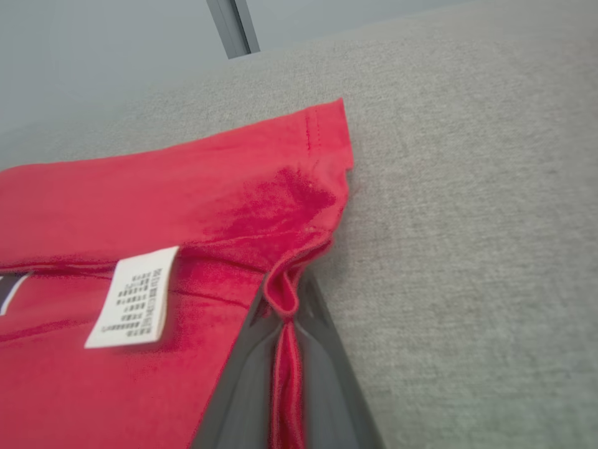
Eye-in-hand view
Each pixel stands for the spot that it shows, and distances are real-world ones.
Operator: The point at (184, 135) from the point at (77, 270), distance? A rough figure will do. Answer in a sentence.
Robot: I'd say 0.10 m.
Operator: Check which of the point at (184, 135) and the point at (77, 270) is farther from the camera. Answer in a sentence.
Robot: The point at (184, 135) is the farther one.
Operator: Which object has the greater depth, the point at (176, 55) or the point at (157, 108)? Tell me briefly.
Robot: Farther: the point at (176, 55)
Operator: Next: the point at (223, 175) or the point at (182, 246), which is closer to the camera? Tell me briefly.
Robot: The point at (182, 246), by the look of it.
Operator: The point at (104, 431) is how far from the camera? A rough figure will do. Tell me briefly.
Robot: Approximately 0.07 m.
